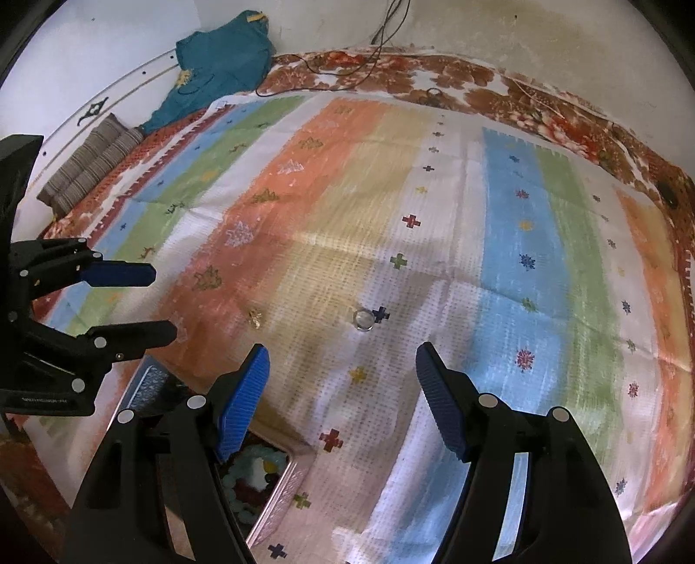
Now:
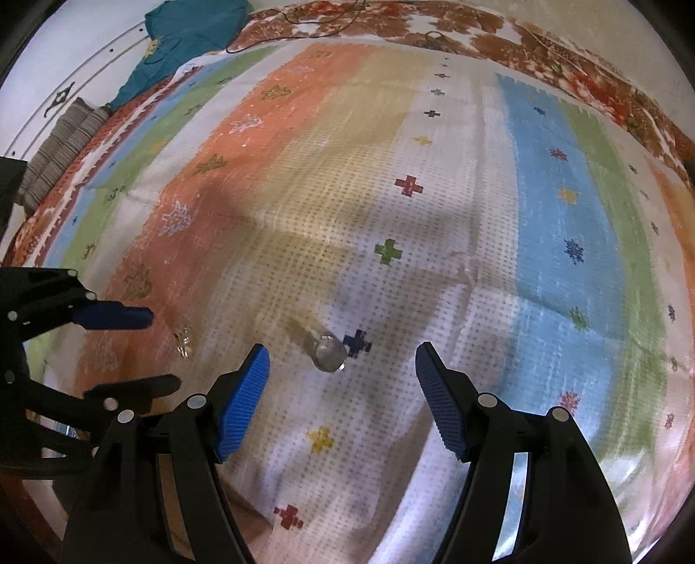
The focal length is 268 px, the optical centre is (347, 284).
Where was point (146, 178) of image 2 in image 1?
[205, 200]
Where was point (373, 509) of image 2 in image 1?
[394, 422]
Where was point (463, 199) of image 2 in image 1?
[447, 229]
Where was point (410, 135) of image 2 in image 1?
[413, 185]
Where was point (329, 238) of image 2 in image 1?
[361, 253]
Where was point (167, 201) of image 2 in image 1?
[230, 220]
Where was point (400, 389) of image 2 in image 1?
[408, 340]
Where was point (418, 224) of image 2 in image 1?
[417, 245]
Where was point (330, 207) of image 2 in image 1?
[361, 233]
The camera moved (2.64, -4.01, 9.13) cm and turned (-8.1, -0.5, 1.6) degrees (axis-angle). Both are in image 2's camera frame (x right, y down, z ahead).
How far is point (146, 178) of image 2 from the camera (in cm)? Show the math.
Match in image 1: (205, 200)
Lens distortion: too large to triangulate
Depth by eye ≈ 22.8 cm
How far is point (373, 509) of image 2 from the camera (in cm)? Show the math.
Match in image 1: (394, 422)
Lens distortion: too large to triangulate
Depth by eye ≈ 10.4 cm
